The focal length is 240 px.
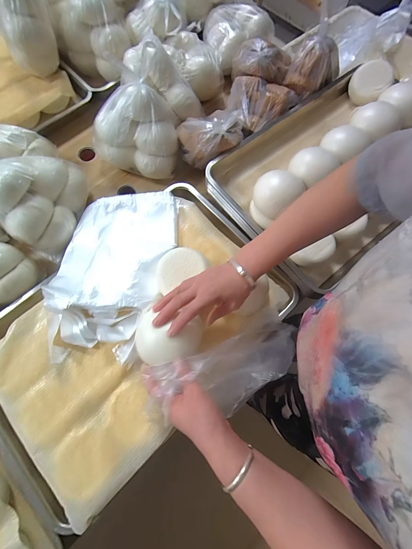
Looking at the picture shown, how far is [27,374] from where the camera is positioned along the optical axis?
1.433 ft

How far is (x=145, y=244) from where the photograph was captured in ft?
1.683

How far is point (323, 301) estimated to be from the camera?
35.5 centimetres

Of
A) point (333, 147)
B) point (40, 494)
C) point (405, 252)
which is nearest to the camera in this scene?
point (405, 252)

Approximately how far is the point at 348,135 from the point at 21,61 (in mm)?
846

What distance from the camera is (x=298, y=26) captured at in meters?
1.624

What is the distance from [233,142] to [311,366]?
1.660ft

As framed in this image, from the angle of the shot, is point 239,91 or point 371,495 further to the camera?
point 239,91

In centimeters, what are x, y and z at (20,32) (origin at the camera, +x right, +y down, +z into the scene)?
(-45.3, -59.0, 59.1)

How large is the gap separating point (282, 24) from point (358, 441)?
2.337 metres

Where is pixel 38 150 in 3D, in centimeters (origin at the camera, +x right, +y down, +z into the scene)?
(-39.3, -29.0, 56.8)

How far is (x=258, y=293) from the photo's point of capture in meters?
0.455

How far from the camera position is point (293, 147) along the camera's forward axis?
0.641 m

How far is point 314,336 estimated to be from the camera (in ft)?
0.961

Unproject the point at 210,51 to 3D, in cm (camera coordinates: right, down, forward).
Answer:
(1.1, -60.5, 65.7)

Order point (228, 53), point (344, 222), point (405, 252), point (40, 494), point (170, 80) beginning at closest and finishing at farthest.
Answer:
point (405, 252), point (344, 222), point (40, 494), point (170, 80), point (228, 53)

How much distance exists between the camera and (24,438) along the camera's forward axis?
0.411 meters

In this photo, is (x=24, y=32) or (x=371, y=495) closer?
(x=371, y=495)

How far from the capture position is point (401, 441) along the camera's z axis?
15.5cm

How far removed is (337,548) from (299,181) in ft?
1.684

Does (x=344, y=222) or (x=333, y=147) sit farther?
(x=333, y=147)

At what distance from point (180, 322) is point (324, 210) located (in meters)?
0.257

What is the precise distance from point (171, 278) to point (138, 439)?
278 mm
